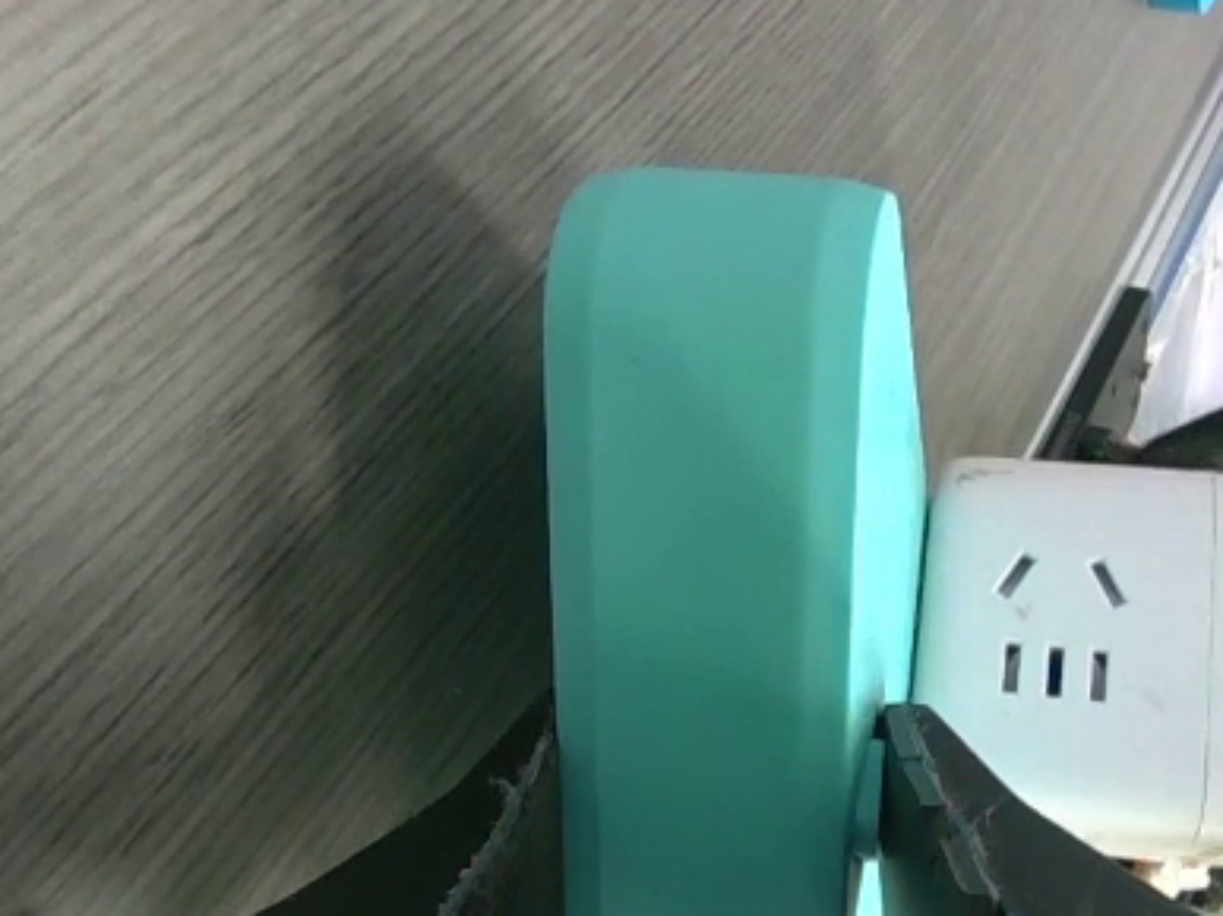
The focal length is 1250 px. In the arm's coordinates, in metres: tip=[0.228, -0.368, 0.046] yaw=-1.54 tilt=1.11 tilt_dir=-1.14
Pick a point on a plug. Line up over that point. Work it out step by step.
Plug: pixel (1117, 614)
Spot straight below the gripper: (497, 633)
Offset right in the picture ≈ 0.057 m
Offset up in the picture ≈ -0.008 m
Picture right, in the arm's axes = (cos(yaw), sin(yaw)) = (cos(-1.54), sin(-1.54)) = (0.031, -1.000)
Picture up, in the arm's axes = (-sin(yaw), cos(yaw)) = (1.000, 0.031)
Move = offset right · picture right + offset up · picture up = 0.057 · (0.031, -1.000) + (-0.008) · (1.000, 0.031) = (-0.006, -0.057) m
New position = tip + move = (0.228, -0.368) + (-0.006, -0.057) = (0.222, -0.425) m
Length of the move = √((-0.006)² + (-0.057)²) = 0.057 m
Lined up to begin with (within 0.02 m)? 0.057 ≥ 0.02, so no
